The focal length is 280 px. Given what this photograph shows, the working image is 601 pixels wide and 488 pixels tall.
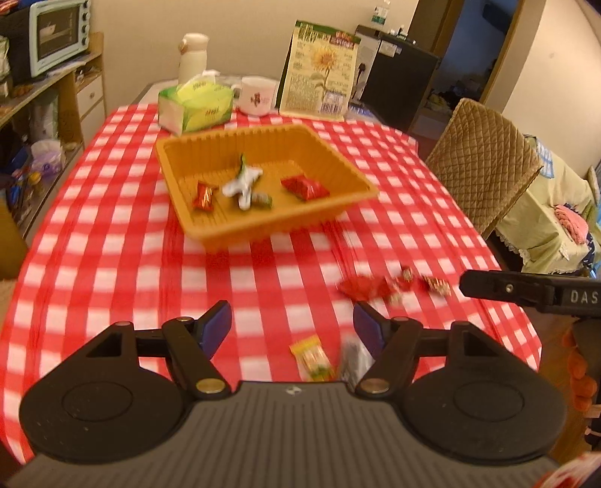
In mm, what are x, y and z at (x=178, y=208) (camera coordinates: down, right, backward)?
(-31, -121, -281)

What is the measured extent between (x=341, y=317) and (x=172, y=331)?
0.251m

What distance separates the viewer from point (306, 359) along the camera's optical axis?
25.8 cm

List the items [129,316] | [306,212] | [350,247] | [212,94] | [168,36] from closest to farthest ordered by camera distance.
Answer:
1. [129,316]
2. [306,212]
3. [350,247]
4. [212,94]
5. [168,36]

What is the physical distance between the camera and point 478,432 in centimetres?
3.7

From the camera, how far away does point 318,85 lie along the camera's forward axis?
65.5 centimetres

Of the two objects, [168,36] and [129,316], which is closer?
[129,316]

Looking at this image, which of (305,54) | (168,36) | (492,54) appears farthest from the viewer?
(492,54)

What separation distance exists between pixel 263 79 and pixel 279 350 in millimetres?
610

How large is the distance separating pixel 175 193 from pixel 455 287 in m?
0.421

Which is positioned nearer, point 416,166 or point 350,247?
point 350,247

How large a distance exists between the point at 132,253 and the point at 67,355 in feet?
0.493

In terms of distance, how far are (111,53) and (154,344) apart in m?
1.505

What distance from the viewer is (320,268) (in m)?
0.354

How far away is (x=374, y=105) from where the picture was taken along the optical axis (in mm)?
1085

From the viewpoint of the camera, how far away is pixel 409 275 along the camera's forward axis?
35.8cm

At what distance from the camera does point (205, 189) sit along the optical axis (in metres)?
0.379

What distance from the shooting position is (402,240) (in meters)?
0.433

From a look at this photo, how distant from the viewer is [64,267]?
259 millimetres

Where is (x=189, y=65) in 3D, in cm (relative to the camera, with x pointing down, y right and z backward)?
(-40.0, -24.0, -53.0)

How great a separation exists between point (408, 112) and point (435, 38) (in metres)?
1.874

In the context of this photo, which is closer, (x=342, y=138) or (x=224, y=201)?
(x=224, y=201)

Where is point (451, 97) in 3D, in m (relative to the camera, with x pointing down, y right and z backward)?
(-1.970, 2.242, -3.122)
